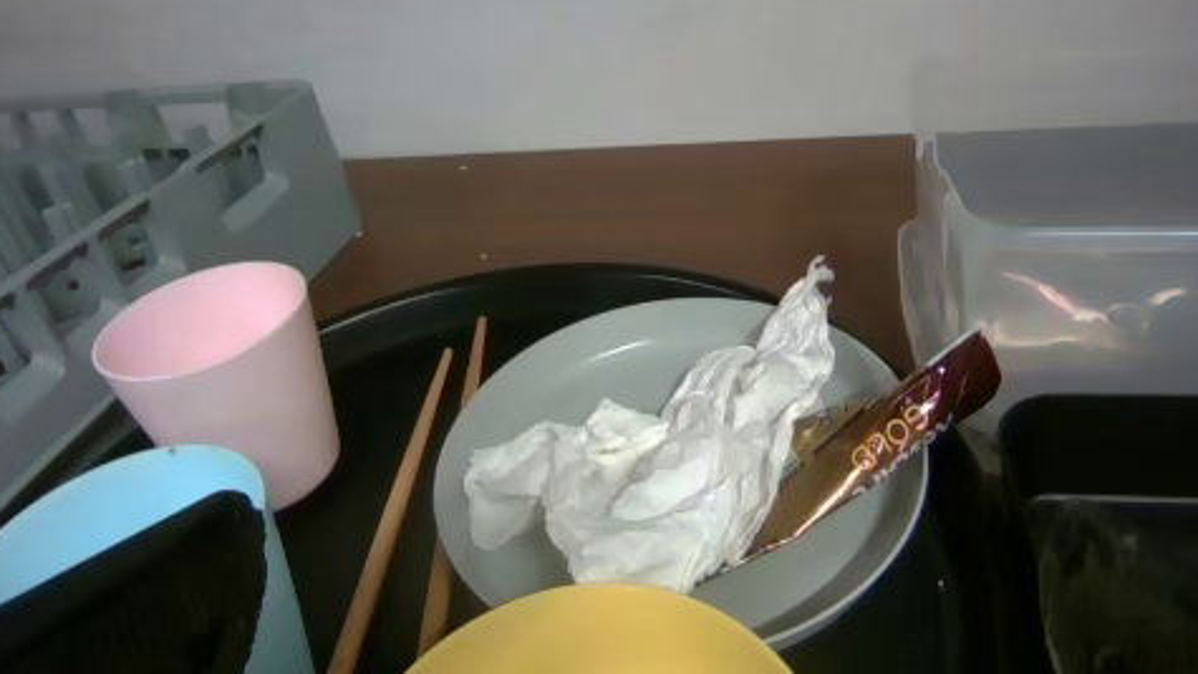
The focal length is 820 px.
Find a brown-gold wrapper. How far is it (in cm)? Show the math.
Position in the image: (944, 392)
Endpoints: (767, 518), (992, 355)
Size in pixels = sqrt((992 - 767)^2 + (518 - 355)^2) = 278 px
Real size: about 9.7 cm
Distance = focal length * real size / size in pixels = 820 * 9.7 / 278 = 28.6 cm
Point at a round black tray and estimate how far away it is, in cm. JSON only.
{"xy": [911, 639], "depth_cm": 25.5}
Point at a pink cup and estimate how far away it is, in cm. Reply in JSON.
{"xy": [187, 382], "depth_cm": 28.1}
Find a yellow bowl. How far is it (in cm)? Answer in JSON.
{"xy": [586, 639], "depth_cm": 21.6}
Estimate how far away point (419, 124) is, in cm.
65.5
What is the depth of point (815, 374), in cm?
34.7
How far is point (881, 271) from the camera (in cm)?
45.1
